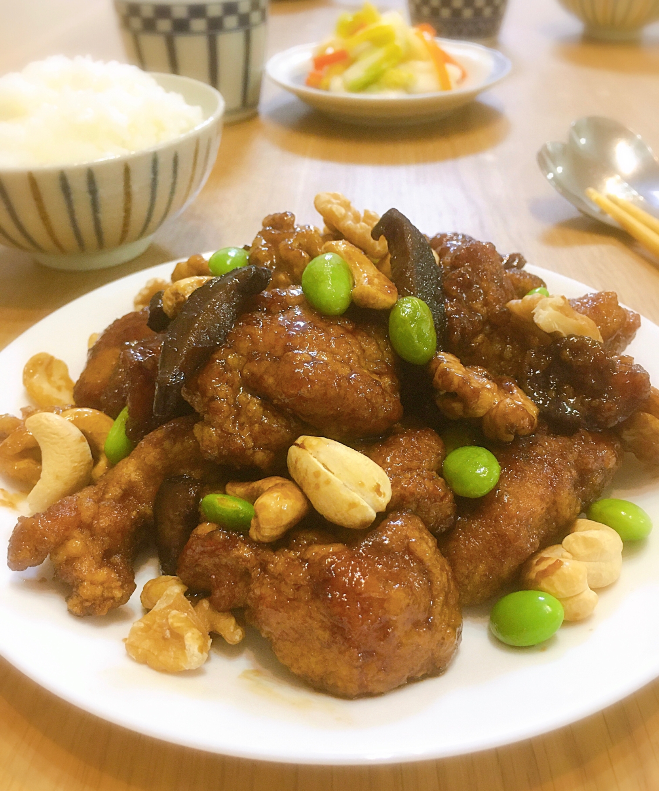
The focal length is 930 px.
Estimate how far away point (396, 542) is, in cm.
19.3
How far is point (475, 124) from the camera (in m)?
0.51
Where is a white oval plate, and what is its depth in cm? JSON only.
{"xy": [384, 105], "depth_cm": 45.8}
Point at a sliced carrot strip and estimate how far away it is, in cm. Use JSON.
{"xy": [435, 57], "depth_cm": 47.5}
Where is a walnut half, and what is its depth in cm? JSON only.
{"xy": [177, 628], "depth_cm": 18.8}
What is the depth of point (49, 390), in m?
0.25
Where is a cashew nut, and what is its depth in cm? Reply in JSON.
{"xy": [58, 459], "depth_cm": 22.1}
